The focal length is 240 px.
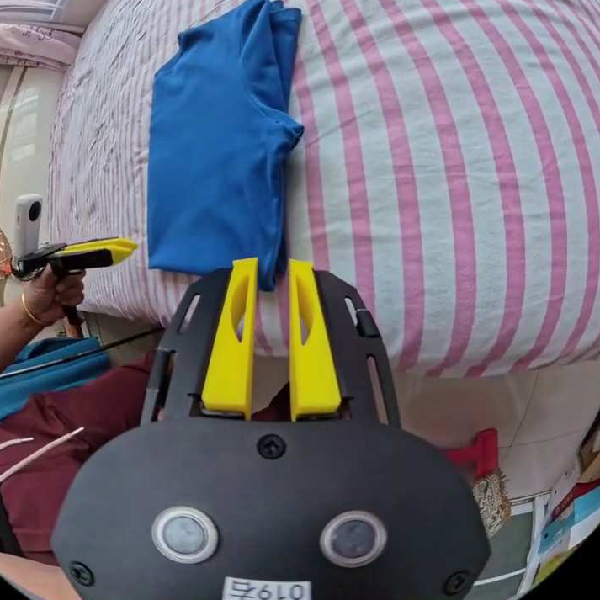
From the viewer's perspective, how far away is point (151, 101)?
0.307 m

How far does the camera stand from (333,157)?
21.6 cm

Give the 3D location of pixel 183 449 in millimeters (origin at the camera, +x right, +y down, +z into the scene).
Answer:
(-26, 36, 46)

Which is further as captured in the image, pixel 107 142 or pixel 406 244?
pixel 107 142

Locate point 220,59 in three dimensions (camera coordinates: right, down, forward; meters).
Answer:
(-0.102, -0.338, 0.209)

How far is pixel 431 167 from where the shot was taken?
0.174 metres

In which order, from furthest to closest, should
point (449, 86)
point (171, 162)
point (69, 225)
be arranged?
point (69, 225) → point (171, 162) → point (449, 86)

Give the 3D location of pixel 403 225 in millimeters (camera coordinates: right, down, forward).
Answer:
(97, -65, 201)

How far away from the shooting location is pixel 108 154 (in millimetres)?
496

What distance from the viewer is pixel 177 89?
26.3 centimetres

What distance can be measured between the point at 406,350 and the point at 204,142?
362mm

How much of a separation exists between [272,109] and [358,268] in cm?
19.9

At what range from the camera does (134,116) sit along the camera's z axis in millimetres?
376

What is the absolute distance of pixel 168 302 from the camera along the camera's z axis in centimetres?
41.4

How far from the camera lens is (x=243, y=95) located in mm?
213

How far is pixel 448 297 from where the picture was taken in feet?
0.638

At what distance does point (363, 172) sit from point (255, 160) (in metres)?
0.118

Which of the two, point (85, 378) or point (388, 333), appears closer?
point (388, 333)

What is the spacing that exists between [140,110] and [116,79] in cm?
43.2

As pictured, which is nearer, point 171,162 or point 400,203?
point 400,203

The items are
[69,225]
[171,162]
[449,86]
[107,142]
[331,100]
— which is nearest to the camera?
[449,86]

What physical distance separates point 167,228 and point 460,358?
0.447 m

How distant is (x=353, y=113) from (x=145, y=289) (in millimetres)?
523
